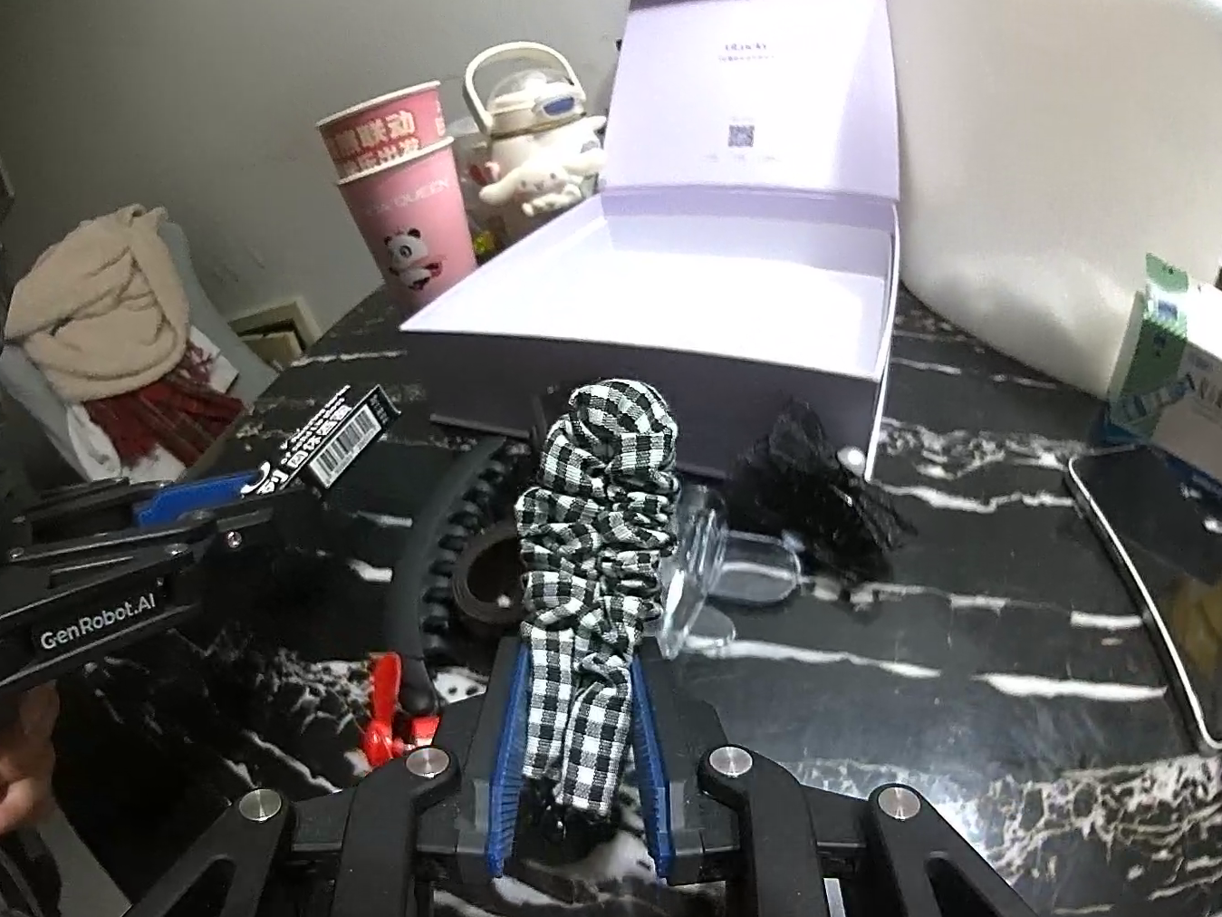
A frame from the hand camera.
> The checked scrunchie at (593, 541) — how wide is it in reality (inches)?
1.1 inches
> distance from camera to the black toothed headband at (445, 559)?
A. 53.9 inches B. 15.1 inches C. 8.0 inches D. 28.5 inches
C
